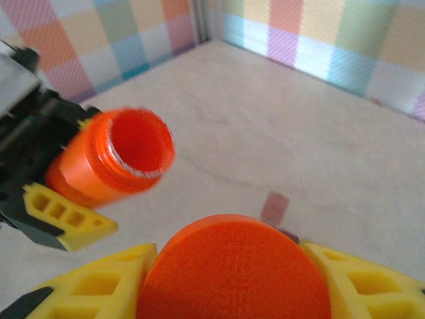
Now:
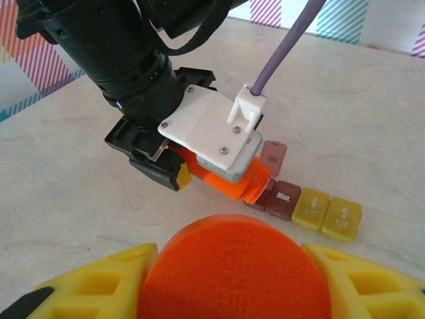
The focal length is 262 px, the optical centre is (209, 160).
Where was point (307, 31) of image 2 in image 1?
[318, 77]
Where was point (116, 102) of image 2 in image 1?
moved
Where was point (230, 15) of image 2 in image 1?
[248, 48]
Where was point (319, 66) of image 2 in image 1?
[325, 115]
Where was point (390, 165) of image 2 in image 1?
[377, 224]
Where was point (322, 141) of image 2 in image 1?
[320, 192]
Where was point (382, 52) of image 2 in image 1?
[384, 108]
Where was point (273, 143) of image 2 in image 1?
[277, 195]
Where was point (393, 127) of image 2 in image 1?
[384, 187]
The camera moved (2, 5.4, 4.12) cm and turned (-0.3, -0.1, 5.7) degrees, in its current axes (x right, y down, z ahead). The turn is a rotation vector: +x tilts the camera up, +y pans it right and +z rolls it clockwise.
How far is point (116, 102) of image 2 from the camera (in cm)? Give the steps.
In image 1: it moved, so can't triangulate
Depth ≈ 19.6 cm
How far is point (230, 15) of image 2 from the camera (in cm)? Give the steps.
In image 1: (248, 48)
Lens distortion: small
With the camera's turn undone = (248, 48) rotated by (0.3, 0.1, -5.7) degrees = (237, 43)
Shift in y = 43 − 15 = 28 px
Pixels from centre = 43 − 160 = -117 px
Depth = (focal length × move down − pixels from centre × move ahead) / shift = (262 × 5.4 − (-117) × 4.12) / 28 = (1414.8 − (-482.04)) / 28 = 1896.84 / 28 = 67.7 cm
